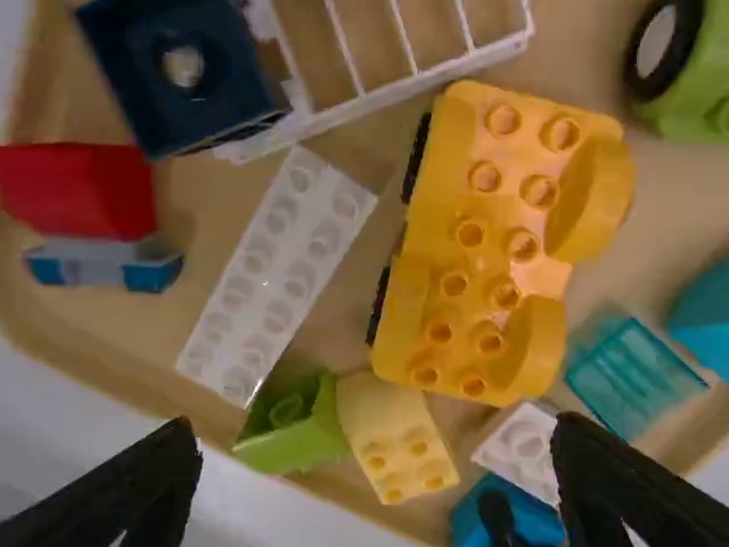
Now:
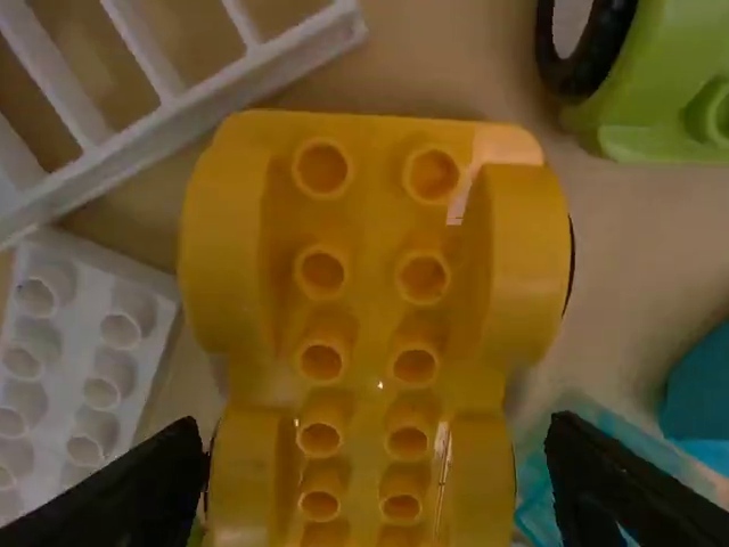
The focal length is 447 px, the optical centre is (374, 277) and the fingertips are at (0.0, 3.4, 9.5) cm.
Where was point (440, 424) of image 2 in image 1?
[524, 294]
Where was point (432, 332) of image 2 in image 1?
[537, 231]
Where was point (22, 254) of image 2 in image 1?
[291, 153]
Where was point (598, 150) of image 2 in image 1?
[656, 132]
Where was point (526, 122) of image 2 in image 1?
[611, 113]
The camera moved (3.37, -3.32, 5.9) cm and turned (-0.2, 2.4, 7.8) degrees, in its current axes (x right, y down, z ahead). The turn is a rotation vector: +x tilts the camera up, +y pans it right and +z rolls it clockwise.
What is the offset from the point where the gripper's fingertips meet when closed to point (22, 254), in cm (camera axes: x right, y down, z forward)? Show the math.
Match in image 1: (291, 153)
Lens distortion: small
Without the rotation = (291, 153) rotated by (0.2, -2.4, -7.8) degrees = (255, 164)
Parallax in x = 255 - 22 = 233 px
Pixels from centre = 255 - 374 = -119 px
Depth = (focal length × move right - pixels from centre × move ahead) / parallax = (447 × 3.37 - (-119) × 5.9) / 233 = (1506.39 - (-702.1)) / 233 = 2208.49 / 233 = 9.5 cm
Right of the camera = (x - centre x) × depth / focal length = (22 - 374) × 9.5 / 447 = -7.5 cm
Down from the camera = (y - centre y) × depth / focal length = (254 - 277) × 9.5 / 447 = -0.5 cm
From the fingertips = (right, down, depth) - fingertips = (-7.5, -0.5, 9.5) - (0.0, 3.4, 9.5) = (-7.5, -3.9, 0.0) cm
Is that point where the fingertips would close? no
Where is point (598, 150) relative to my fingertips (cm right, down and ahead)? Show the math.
Match in image 1: (656, 132)
Lens distortion: small
Without the rotation = (656, 132) rotated by (0.2, -2.4, -7.8) degrees = (609, 99)
Parallax in y = 99 - 150 = -51 px
Pixels from centre = 99 - 277 = -178 px
Depth = (focal length × move down - pixels from centre × move ahead) / parallax = (447 × (-3.32) - (-178) × 5.9) / (-51) = (-1484.04 - (-1050.2)) / (-51) = -433.84 / (-51) = 8.5 cm
Right of the camera = (x - centre x) × depth / focal length = (598 - 374) × 8.5 / 447 = 4.3 cm
Down from the camera = (y - centre y) × depth / focal length = (150 - 277) × 8.5 / 447 = -2.4 cm
From the fingertips = (right, down, depth) - fingertips = (4.3, -2.4, 8.5) - (0.0, 3.4, 9.5) = (4.3, -5.8, -1.0) cm
Is that point where the fingertips would close? no
